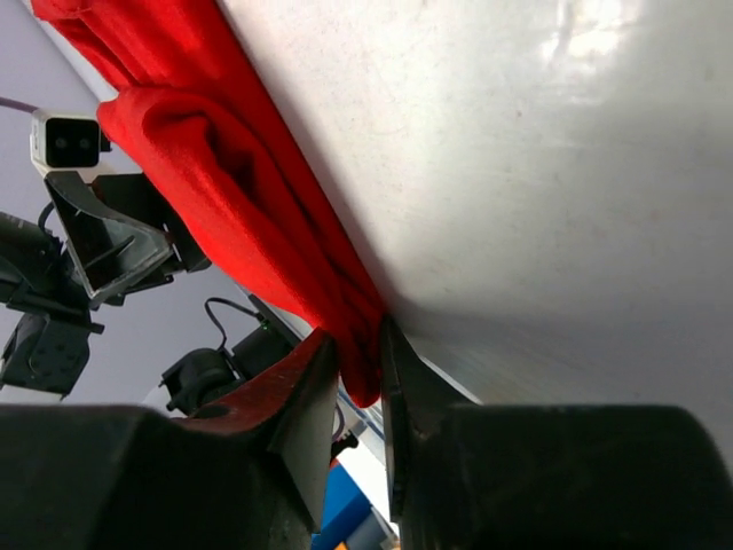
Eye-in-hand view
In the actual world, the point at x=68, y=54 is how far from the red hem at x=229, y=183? About 68.0 cm.
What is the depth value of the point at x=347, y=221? About 11.5 cm.
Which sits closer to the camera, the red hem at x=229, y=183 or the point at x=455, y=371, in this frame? The red hem at x=229, y=183.
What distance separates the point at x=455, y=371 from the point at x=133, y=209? About 33.7 cm.
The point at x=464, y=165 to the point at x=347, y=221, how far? About 5.6 cm.
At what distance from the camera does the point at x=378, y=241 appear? About 10.9 cm.
